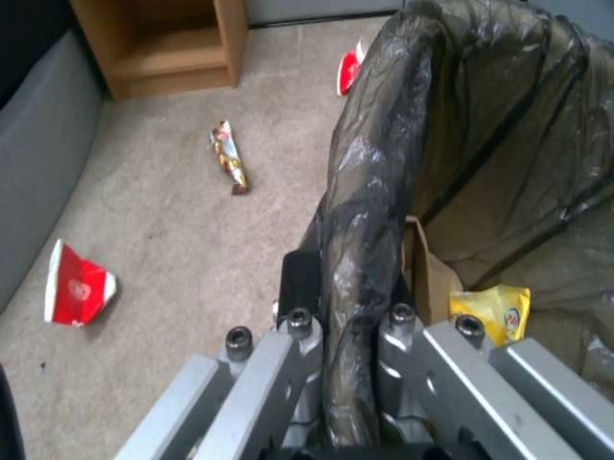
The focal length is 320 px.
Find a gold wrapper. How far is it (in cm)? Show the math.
Pixel: (231, 163)
Opposite edges: (218, 125), (241, 194)
Size in the image = sqrt((241 - 218)^2 + (194 - 125)^2) = 73 px
True size: about 18.1 cm
Distance from the camera = focal length * true size / size in the image = 320 * 18.1 / 73 = 79.3 cm
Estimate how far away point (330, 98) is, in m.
0.891
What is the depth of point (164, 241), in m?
0.682
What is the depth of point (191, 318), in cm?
58.5
